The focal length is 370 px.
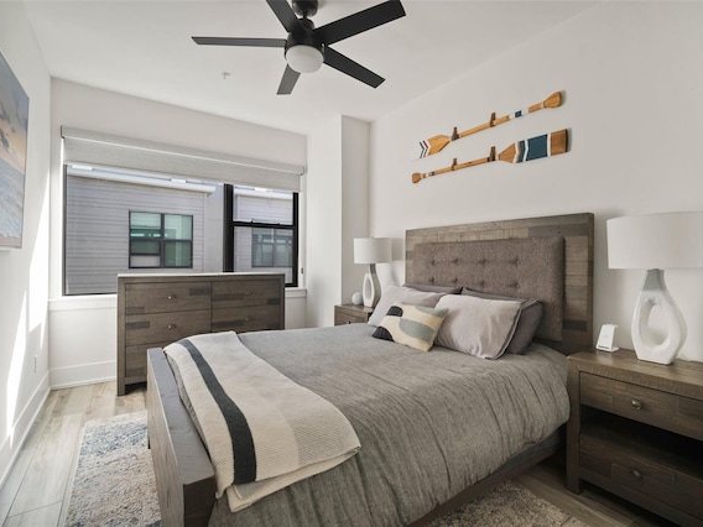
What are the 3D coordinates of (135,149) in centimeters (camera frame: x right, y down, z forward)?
(-206, -110, 363)

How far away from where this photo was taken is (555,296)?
7.28ft

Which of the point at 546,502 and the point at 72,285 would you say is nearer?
the point at 546,502

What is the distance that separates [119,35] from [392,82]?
2.03 metres

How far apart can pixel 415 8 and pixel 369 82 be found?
50cm

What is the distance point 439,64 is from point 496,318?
203 centimetres

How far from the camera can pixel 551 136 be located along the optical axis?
238cm

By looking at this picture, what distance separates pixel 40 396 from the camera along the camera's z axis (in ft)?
9.44

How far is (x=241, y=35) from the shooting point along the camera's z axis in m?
2.56

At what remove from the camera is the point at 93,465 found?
209 cm

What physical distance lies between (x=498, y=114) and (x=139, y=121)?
3275 mm

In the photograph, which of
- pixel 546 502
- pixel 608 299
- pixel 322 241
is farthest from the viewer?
pixel 322 241

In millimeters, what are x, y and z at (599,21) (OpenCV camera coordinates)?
(1481, -1442, 2160)

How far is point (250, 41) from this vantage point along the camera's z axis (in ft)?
6.96

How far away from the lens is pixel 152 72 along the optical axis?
10.2 ft

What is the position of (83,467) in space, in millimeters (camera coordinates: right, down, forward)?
(-1459, 1112, 2080)

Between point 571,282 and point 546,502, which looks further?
point 571,282

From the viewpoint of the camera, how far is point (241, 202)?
442cm

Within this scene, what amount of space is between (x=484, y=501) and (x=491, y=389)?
1.90ft

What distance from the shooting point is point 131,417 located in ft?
8.89

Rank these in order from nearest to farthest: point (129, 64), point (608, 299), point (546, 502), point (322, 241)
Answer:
point (546, 502) → point (608, 299) → point (129, 64) → point (322, 241)

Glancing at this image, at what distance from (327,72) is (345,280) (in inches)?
78.5
